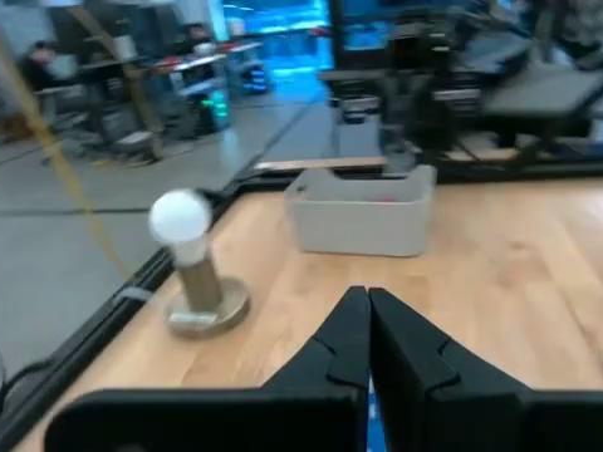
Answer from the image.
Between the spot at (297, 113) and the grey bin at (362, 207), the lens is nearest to the grey bin at (362, 207).
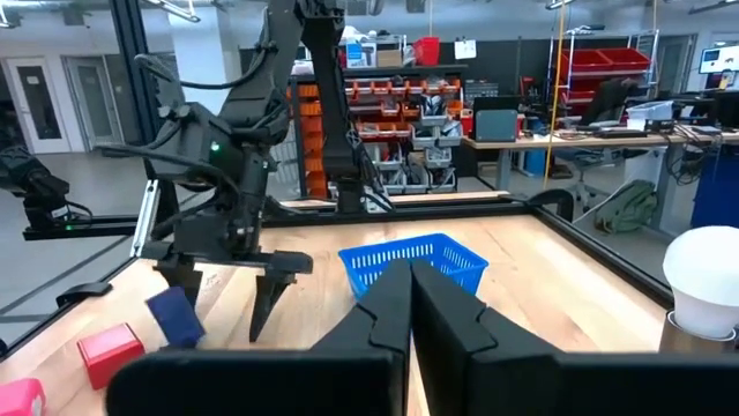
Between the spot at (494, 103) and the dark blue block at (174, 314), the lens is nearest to the dark blue block at (174, 314).
